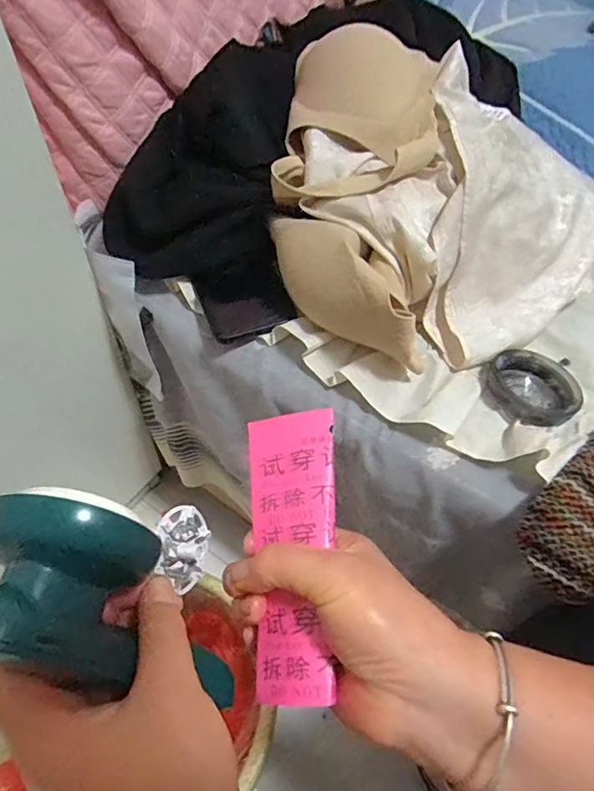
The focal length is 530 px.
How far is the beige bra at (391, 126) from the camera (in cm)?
45.5
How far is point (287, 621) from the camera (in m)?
0.268
